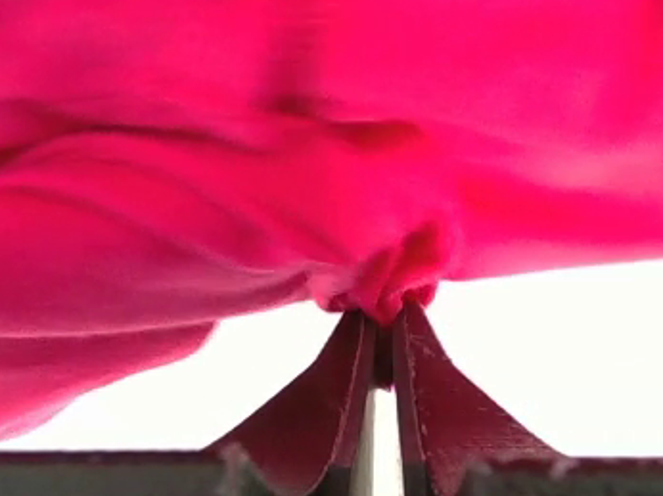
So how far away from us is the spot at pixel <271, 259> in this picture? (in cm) About 11.9 centimetres
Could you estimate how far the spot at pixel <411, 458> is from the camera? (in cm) About 7.5 centimetres
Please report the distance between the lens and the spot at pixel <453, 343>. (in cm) About 18.0 centimetres
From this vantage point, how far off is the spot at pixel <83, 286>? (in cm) About 12.5 centimetres
